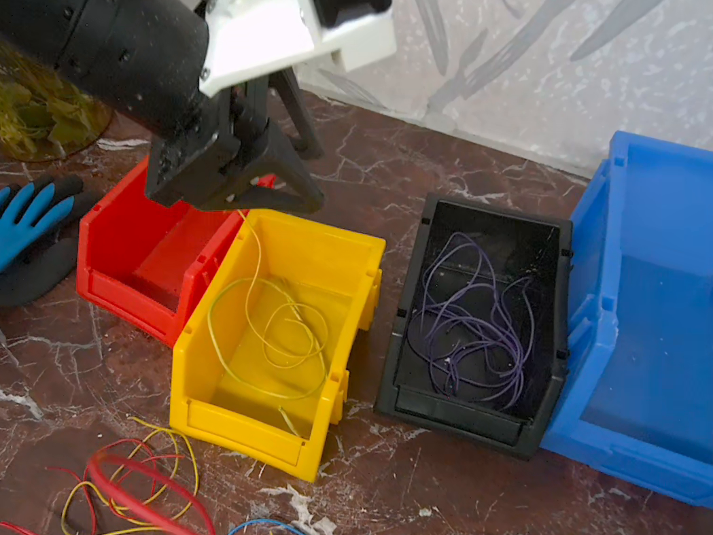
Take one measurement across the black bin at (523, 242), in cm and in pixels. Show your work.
Physical size ≈ 18.1 cm
Opposite edges: (460, 434), (511, 210)
Size in the image = √((511 − 460)² + (434 − 210)²) = 230 px
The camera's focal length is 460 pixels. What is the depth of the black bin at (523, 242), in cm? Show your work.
Depth = focal length × physical size / size in the image = 460 × 18.1 / 230 = 36.2 cm
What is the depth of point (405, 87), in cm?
57.9
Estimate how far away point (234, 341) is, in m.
0.410
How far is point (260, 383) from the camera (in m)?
0.400
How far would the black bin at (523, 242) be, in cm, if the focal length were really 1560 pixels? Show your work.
Depth = focal length × physical size / size in the image = 1560 × 18.1 / 230 = 122.8 cm
